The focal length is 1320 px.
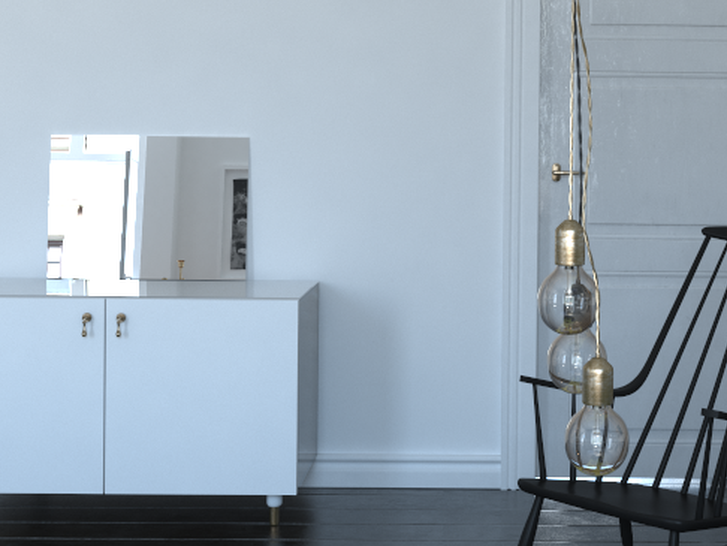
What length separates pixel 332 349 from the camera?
476 cm

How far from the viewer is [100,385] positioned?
14.0ft

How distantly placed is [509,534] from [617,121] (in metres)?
1.50

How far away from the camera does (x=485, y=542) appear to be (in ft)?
13.5

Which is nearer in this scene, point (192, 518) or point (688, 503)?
point (688, 503)

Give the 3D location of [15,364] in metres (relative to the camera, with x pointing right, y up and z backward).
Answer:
(-1.07, -0.28, -4.28)

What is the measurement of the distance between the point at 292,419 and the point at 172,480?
0.42 m

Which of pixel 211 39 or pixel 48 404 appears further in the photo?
pixel 211 39

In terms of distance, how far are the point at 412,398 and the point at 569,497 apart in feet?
5.35

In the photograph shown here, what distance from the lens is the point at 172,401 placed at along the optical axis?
13.9 feet

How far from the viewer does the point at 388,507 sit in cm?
453

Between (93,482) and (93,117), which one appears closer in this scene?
(93,482)

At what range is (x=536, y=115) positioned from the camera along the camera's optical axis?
15.0 feet

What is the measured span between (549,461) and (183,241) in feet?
5.00

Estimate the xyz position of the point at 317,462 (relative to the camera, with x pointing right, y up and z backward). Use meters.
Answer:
(-0.16, -0.67, -4.80)

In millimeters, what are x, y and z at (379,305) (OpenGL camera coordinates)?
(59, -114, -4728)

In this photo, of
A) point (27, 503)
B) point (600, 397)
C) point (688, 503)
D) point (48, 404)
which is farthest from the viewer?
point (27, 503)

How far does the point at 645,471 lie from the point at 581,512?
0.45m

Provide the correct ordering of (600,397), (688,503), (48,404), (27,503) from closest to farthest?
(600,397) → (688,503) → (48,404) → (27,503)

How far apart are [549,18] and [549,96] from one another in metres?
0.28

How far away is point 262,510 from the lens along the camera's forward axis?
452 centimetres

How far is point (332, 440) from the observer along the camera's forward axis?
189 inches

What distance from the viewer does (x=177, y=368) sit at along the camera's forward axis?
13.9 feet
